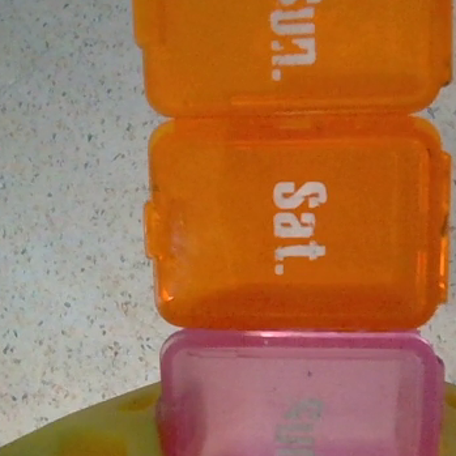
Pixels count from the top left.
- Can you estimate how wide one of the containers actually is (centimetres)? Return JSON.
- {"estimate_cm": 2.7}
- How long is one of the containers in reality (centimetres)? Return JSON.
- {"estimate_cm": 4.0}
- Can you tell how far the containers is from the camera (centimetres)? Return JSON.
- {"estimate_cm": 6.6}
